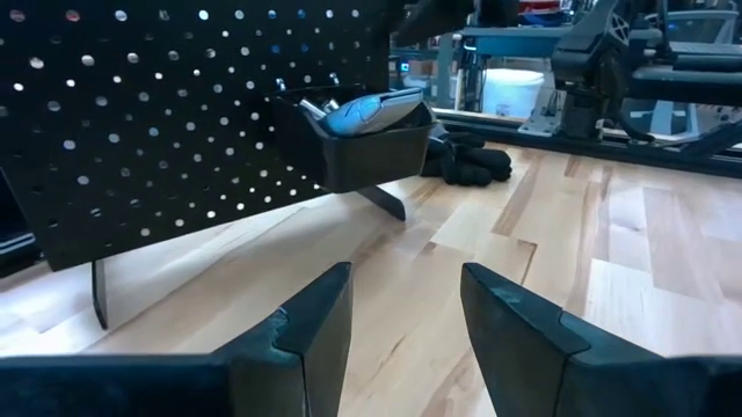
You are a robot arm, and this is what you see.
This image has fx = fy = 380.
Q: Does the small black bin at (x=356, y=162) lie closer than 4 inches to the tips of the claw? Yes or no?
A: No
